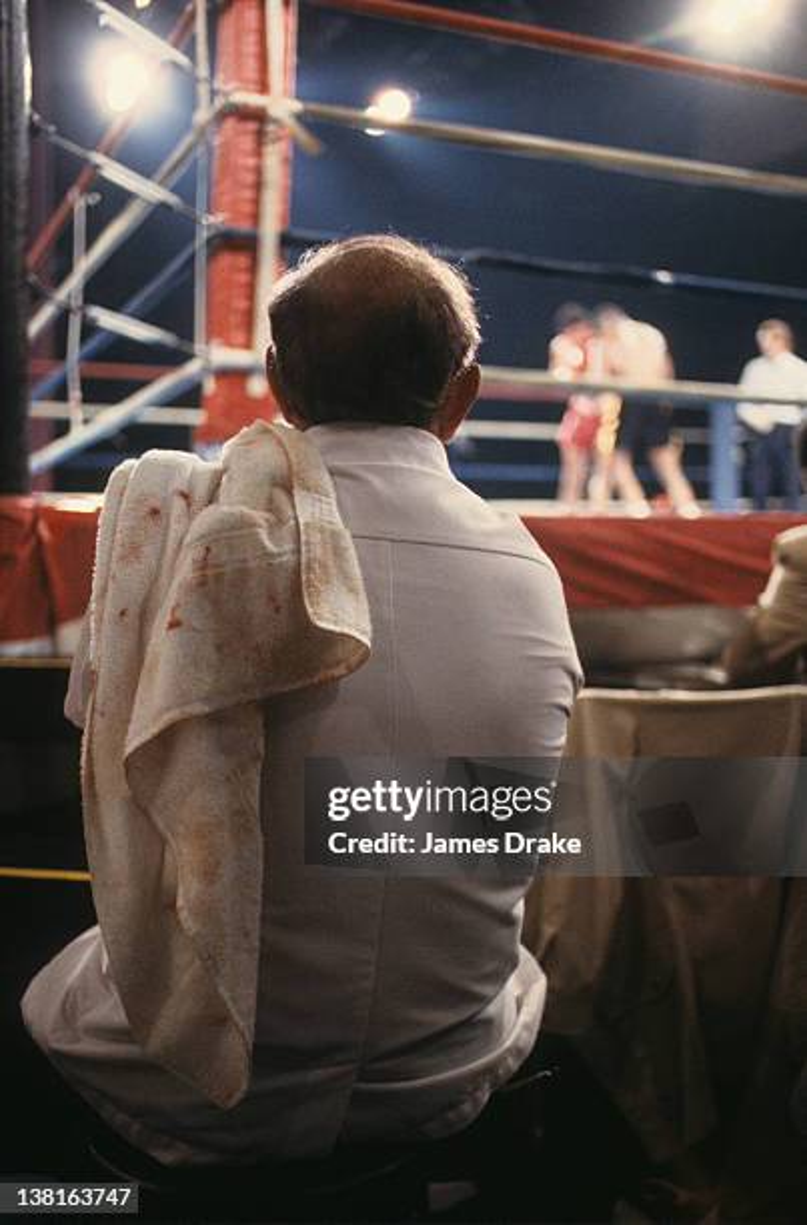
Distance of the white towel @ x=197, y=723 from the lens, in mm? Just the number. 1207
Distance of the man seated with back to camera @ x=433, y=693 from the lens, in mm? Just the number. 1295
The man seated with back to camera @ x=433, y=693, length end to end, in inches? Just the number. 30
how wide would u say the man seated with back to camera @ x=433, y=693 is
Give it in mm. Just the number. 416
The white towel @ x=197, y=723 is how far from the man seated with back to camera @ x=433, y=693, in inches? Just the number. 8
